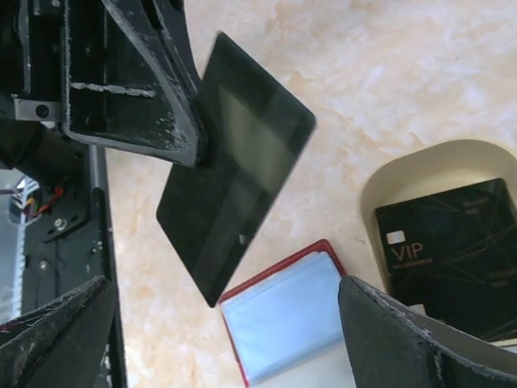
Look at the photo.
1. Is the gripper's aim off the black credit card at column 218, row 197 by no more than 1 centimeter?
no
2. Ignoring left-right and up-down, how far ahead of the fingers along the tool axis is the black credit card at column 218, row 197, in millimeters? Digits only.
20
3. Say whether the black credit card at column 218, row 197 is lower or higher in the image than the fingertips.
higher
